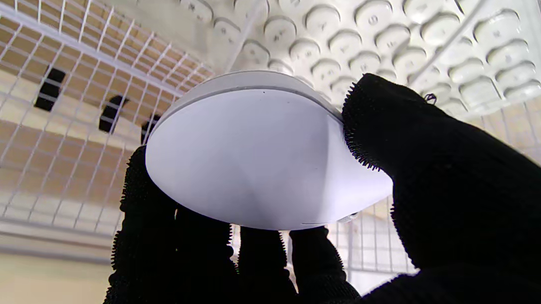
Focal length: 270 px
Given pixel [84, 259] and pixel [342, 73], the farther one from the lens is pixel [84, 259].
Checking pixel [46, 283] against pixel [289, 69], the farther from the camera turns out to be pixel [46, 283].
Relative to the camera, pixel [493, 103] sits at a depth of 7 inches.
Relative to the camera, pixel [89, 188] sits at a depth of 15 inches.
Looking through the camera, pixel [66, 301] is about 12 inches away.
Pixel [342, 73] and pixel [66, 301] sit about 15 inches from each other.
